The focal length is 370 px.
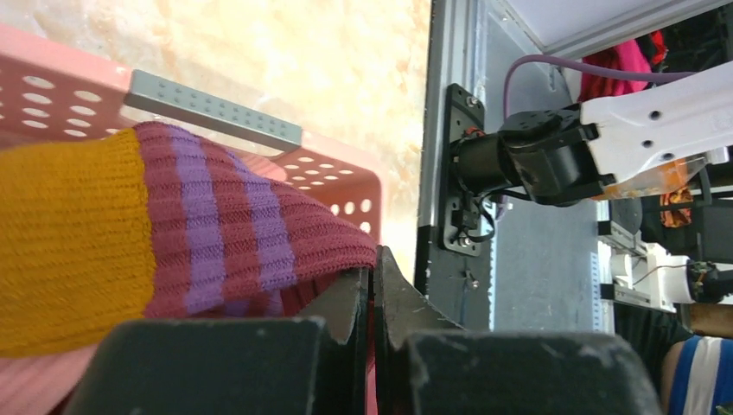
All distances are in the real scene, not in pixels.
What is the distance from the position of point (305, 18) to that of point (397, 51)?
0.377 feet

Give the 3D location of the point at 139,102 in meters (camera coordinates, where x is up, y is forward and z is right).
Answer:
(0.044, 0.154, -0.097)

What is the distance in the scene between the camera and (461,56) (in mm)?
478

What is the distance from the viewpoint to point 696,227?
7.128 ft

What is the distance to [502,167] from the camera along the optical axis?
1.254ft

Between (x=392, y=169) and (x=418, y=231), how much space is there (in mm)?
75

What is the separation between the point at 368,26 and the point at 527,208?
344mm

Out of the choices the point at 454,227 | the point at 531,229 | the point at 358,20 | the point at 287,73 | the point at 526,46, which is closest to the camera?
the point at 287,73

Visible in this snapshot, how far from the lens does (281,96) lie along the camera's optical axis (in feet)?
0.961

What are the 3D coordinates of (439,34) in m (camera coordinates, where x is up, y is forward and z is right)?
(0.213, 0.456, 0.082)

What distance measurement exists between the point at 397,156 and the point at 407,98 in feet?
0.230

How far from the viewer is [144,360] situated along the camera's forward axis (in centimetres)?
3.1

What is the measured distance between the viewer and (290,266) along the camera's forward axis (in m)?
0.109

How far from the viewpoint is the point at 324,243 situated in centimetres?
11.4

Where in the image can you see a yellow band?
(95, 233)

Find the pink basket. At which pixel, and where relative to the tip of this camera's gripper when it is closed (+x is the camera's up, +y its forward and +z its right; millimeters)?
[334, 173], offset (41, 86, -24)

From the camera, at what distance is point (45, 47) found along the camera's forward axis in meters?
0.130

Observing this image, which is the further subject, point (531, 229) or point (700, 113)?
point (531, 229)

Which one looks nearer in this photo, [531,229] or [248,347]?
[248,347]
